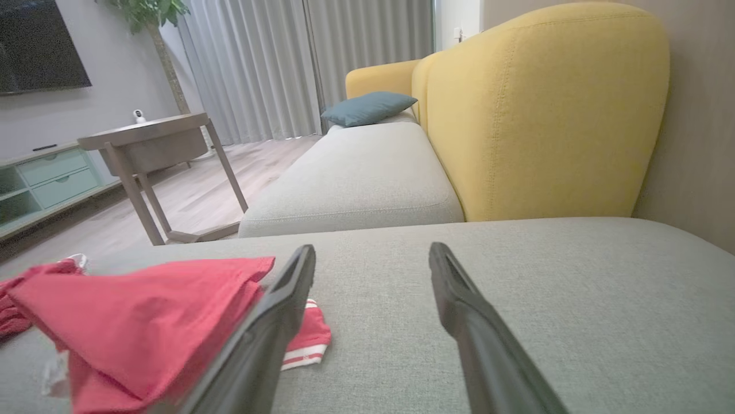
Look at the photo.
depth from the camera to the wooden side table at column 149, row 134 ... 94.9 cm
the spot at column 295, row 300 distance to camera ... 8.7 cm
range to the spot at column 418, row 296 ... 31.3 cm
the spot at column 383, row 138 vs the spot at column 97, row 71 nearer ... the spot at column 383, row 138
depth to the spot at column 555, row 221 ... 46.2 cm
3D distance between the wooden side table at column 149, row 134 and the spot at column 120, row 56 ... 263.9 cm
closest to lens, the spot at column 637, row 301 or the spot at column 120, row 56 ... the spot at column 637, row 301
